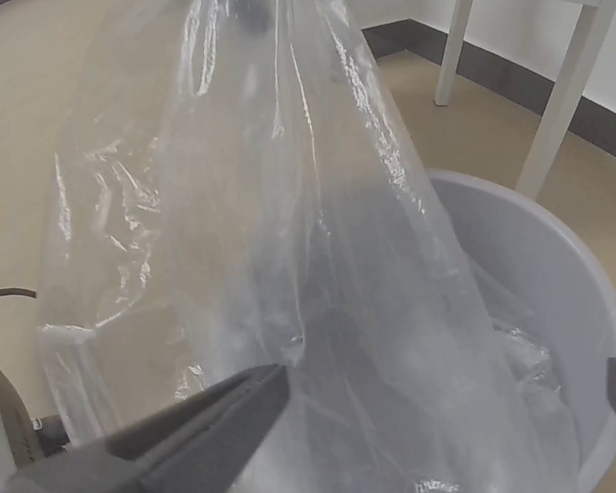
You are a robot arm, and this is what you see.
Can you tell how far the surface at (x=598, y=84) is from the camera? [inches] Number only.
20.1
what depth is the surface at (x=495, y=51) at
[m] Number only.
0.676
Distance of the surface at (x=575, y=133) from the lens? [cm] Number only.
61.0
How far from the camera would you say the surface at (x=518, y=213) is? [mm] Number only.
219
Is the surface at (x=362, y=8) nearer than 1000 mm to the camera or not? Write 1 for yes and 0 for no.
1
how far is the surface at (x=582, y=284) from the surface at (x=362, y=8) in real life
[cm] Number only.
81.2
